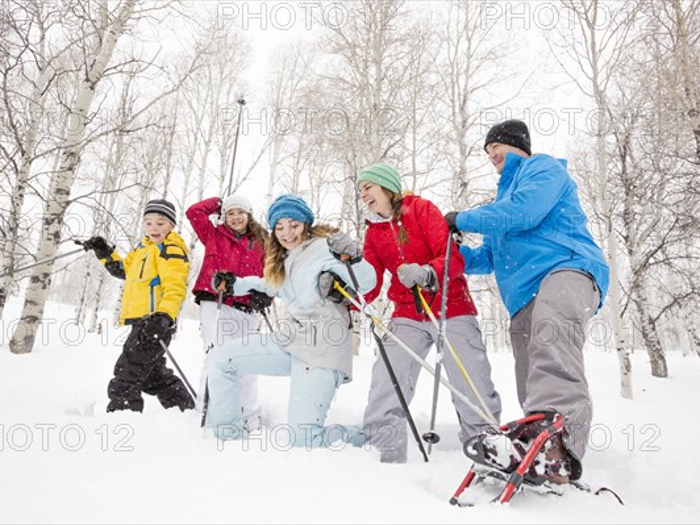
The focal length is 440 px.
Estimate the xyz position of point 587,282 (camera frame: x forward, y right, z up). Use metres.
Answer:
(2.41, 1.28, -0.11)

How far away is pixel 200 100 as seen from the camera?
15311 mm

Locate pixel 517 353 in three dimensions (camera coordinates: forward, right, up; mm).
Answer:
(2940, 1104, -598)

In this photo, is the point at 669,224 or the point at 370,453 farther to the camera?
the point at 669,224

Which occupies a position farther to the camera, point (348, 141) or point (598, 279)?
point (348, 141)

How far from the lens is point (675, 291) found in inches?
717

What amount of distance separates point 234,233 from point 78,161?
4701 mm

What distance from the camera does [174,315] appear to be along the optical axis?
384 centimetres

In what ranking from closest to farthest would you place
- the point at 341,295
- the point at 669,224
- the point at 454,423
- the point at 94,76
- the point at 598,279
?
the point at 598,279 → the point at 341,295 → the point at 454,423 → the point at 94,76 → the point at 669,224

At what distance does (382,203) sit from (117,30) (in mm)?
6487

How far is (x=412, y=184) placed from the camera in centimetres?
1286

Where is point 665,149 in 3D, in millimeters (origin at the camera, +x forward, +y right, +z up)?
(12748, 8970, 3226)

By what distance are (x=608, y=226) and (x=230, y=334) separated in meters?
7.12

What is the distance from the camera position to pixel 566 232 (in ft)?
8.45

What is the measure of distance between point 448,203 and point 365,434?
11.4 metres

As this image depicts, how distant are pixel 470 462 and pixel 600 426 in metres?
2.35

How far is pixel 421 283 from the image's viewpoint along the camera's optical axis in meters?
2.72

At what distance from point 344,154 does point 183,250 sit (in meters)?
7.68

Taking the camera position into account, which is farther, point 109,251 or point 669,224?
point 669,224

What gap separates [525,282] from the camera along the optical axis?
103 inches

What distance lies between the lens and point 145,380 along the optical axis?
3991 millimetres

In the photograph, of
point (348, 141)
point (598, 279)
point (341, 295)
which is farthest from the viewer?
point (348, 141)

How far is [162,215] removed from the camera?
430 centimetres
